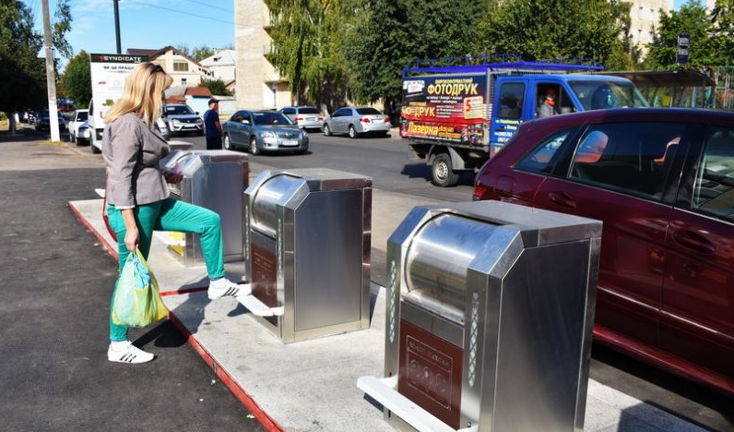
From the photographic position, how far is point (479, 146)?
13538 millimetres

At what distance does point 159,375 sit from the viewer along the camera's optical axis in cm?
443

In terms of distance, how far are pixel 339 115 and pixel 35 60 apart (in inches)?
827

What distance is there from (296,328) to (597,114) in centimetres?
260

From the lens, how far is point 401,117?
1592cm

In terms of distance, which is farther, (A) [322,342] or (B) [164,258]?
(B) [164,258]

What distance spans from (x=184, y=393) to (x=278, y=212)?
1307 mm

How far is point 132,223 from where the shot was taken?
13.9 ft

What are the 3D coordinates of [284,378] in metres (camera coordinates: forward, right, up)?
(4.20, -0.51, -1.01)

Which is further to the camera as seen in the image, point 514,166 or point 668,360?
point 514,166

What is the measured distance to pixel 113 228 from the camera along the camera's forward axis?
4.44 m

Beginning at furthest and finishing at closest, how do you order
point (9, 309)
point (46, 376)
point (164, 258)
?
1. point (164, 258)
2. point (9, 309)
3. point (46, 376)

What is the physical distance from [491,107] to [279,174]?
9094 mm

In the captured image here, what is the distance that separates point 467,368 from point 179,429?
5.65 feet

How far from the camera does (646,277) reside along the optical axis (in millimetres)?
3987

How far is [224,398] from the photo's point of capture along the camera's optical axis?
13.4 feet

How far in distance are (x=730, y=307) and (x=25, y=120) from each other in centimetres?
7459

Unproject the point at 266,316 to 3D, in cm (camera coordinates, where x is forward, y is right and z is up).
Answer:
(468, -69, -69)

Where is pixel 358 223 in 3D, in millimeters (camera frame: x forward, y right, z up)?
(4836, -62, -56)

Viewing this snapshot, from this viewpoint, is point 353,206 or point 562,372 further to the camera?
point 353,206

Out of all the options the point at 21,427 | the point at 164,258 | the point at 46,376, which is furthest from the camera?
the point at 164,258

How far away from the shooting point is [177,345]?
494 centimetres

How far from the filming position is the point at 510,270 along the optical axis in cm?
278
